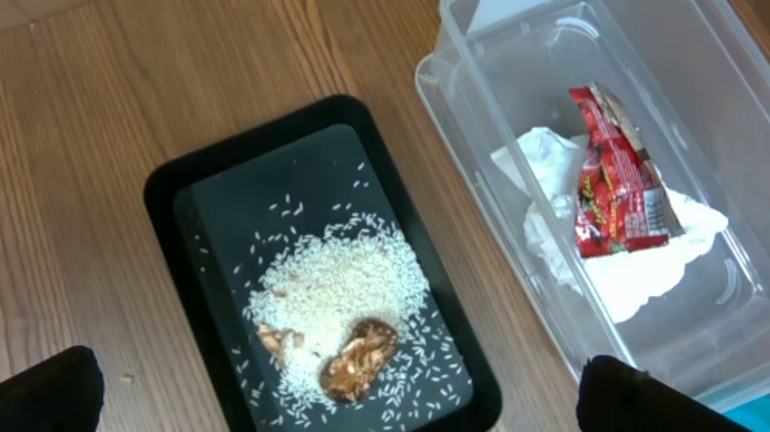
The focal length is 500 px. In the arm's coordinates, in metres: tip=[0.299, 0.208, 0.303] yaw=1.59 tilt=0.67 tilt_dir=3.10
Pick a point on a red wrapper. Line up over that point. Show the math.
Red wrapper: at (627, 219)
Where the gripper would land: (322, 325)
Gap right in the picture ≈ 0.215 m
Gap up in the picture ≈ 0.075 m
Picture right, in the arm's axes = (cos(yaw), sin(yaw)) = (cos(1.59), sin(1.59)) = (-0.019, 1.000)
Picture up, in the arm's axes = (-sin(yaw), cos(yaw)) = (-1.000, -0.019)
Move = gap right * picture right + gap up * picture up = 0.215 * (-0.019, 1.000) + 0.075 * (-1.000, -0.019) = (-0.079, 0.214) m
Goal = tip + move = (0.299, 0.208) + (-0.079, 0.214) = (0.220, 0.422) m
Length of the move = sqrt((-0.079)^2 + 0.214^2) = 0.228 m
Lined up already (within 0.02 m)? 0.228 >= 0.02, so no
